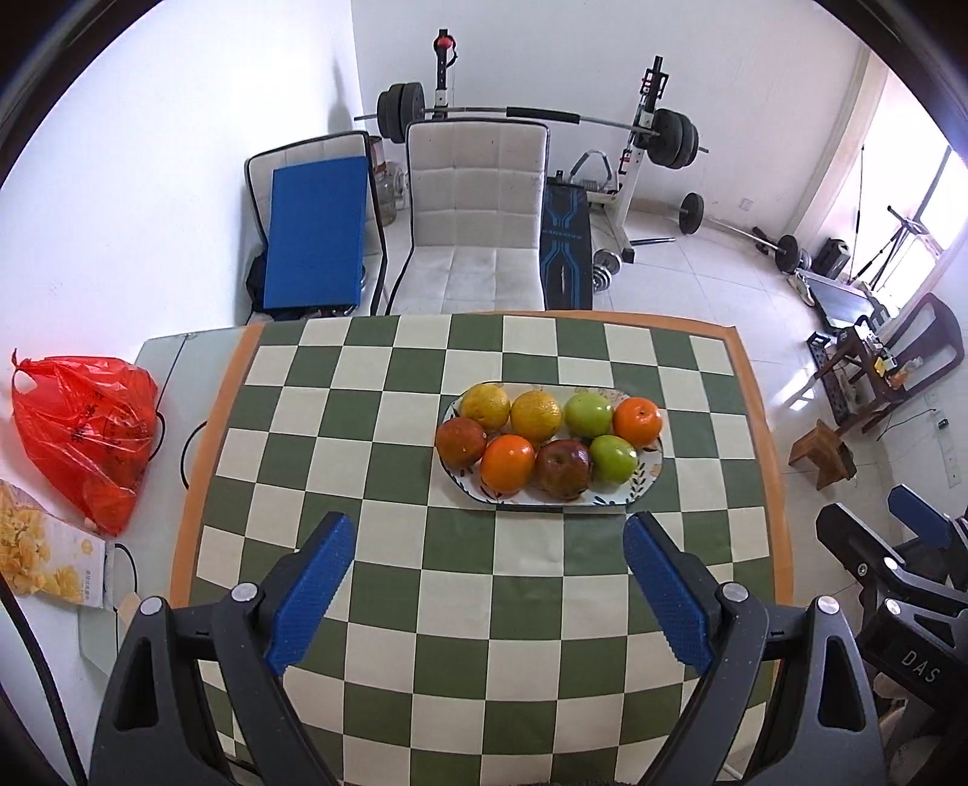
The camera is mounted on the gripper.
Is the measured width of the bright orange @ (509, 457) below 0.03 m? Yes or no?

no

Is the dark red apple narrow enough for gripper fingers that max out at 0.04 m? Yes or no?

no

